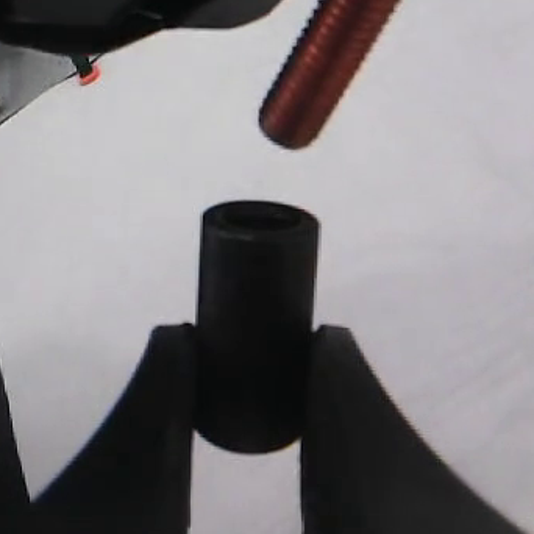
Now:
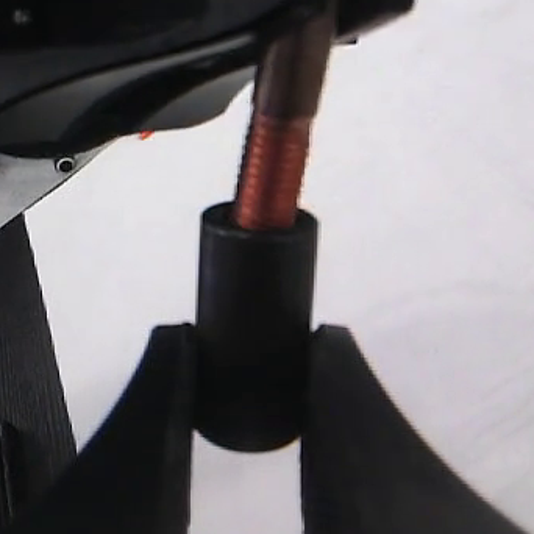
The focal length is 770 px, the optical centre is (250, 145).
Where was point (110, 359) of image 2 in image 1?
[47, 313]
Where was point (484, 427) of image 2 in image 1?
[446, 389]
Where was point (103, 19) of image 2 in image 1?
moved
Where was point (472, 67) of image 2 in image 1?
[438, 23]
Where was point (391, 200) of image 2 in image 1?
[352, 156]
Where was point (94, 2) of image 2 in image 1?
moved
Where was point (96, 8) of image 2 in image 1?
moved
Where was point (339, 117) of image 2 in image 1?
hidden
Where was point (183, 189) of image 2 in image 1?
[129, 138]
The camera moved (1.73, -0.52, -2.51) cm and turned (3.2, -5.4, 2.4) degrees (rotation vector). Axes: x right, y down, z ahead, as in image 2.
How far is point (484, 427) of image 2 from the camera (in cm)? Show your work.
Match in image 1: (446, 389)
Lens distortion: small
Corrected for the turn = (446, 389) rotated by (-3.2, 5.4, -2.4) degrees = (542, 435)
Parallax in x = 542 - 484 = 58 px
Pixels from centre = 542 - 250 = 292 px
Depth = (focal length * move right - pixels from centre * move ahead) / parallax = (770 * 1.73 - 292 * (-2.51)) / 58 = (1332.1 - (-732.92)) / 58 = 2065.02 / 58 = 35.6 cm
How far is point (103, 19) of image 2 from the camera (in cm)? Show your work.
Match in image 1: it moved, so can't triangulate
Depth by eye ≈ 10.9 cm
